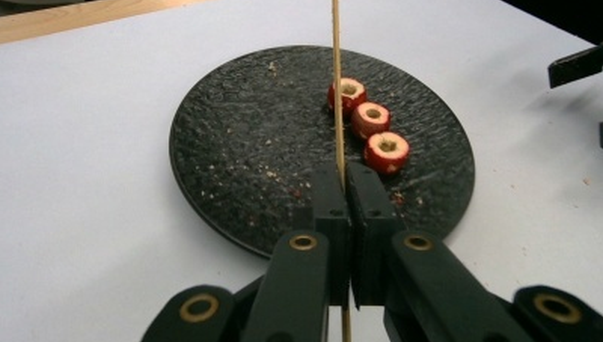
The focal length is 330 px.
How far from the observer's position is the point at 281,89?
26.6 cm

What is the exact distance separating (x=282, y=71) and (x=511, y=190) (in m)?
0.20

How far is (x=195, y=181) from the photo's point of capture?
0.19 m

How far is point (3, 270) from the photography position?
172 mm

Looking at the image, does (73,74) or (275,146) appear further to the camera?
(73,74)

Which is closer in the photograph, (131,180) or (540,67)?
(131,180)

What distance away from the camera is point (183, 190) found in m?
0.18

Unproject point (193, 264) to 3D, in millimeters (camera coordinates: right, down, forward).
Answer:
(-60, 52, 183)

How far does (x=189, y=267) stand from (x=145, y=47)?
0.23 m

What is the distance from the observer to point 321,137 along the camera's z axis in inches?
9.51

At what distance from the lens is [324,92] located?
0.893 ft

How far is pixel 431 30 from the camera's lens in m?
0.39

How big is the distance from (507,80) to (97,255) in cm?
38.7

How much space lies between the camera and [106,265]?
0.584 feet

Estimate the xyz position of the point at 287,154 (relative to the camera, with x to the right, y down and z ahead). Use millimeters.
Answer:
(-10, -12, 228)

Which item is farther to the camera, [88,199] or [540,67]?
[540,67]

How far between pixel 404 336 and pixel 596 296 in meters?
0.20
